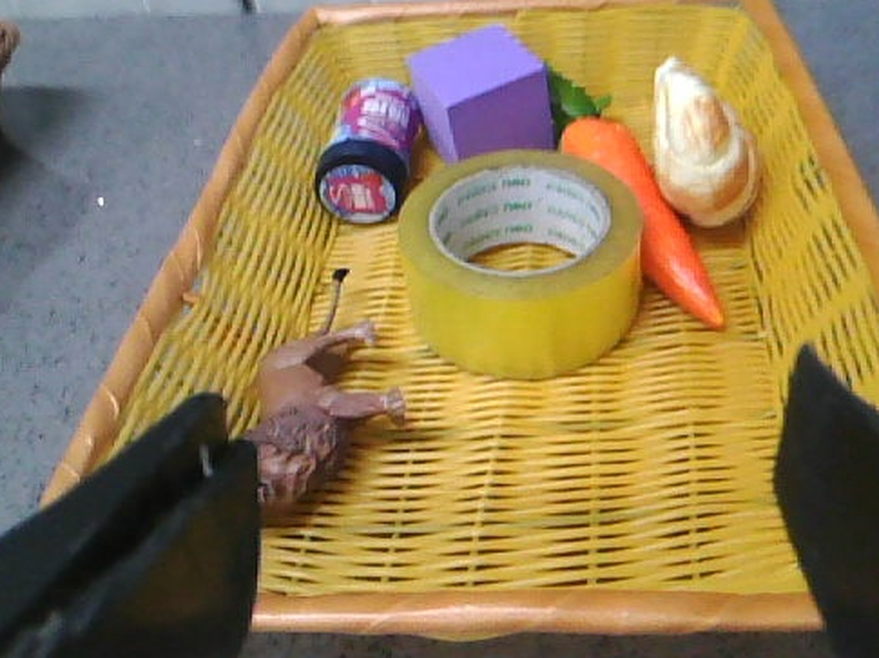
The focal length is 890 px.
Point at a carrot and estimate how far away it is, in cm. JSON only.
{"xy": [600, 140], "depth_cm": 46.4}
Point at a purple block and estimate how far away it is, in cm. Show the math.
Location: (481, 82)
Opposite edges: (419, 101), (546, 83)
Span in the image = √((546 − 419)² + (101 − 83)²) = 128 px
True span ≈ 7.1 cm
Distance = focal length × true span / span in the image = 890 × 7.1 / 128 = 49.4 cm
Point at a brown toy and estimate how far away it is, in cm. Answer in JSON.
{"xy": [299, 435], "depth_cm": 32.9}
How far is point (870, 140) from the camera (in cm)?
53.0
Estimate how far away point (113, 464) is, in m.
0.09
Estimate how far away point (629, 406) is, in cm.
37.5
